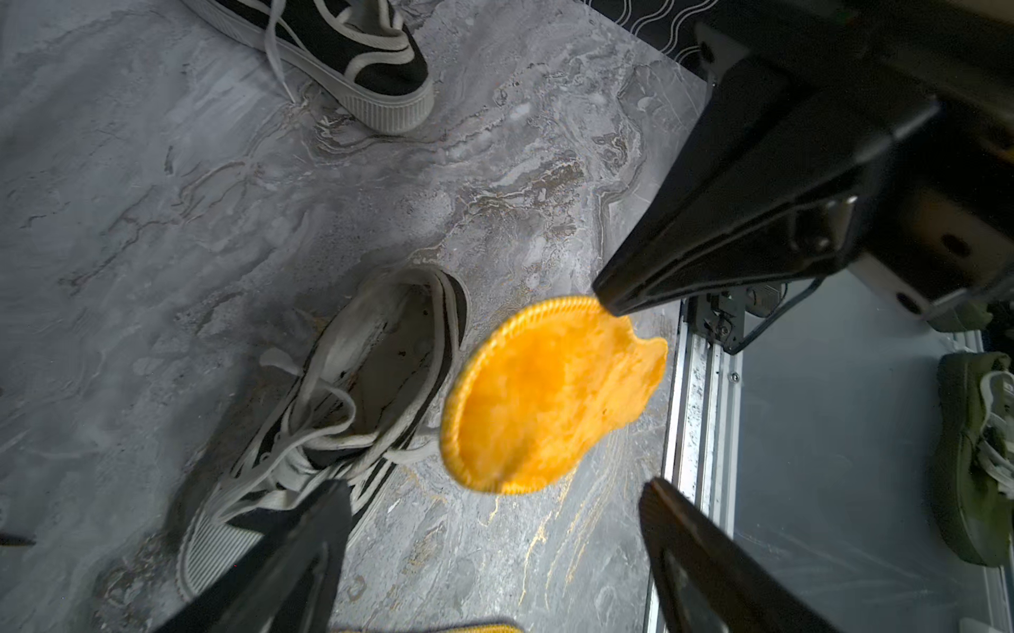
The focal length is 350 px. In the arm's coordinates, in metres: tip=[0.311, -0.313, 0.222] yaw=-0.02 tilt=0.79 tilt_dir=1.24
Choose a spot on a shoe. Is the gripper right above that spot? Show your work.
Shoe: pixel (384, 356)
Spot straight below the gripper: (477, 481)
Error right in the image: about -0.035 m
Error up in the image: about 0.058 m
Image right, in the arm's axes = (cos(yaw), sin(yaw)) = (cos(-0.02), sin(-0.02)) = (1.000, -0.020)
Image up, in the arm's axes = (-sin(yaw), cos(yaw)) = (0.020, 1.000)
Move = error right * image right + error up * image up = -0.035 * (1.000, -0.020) + 0.058 * (0.020, 1.000) = (-0.034, 0.059) m
Target = tip + move = (0.311, -0.313) + (-0.034, 0.059) = (0.277, -0.254) m
Length of the move = sqrt((-0.034)^2 + 0.059^2) = 0.068 m
Lined up (within 0.02 m)? 0.068 >= 0.02, so no
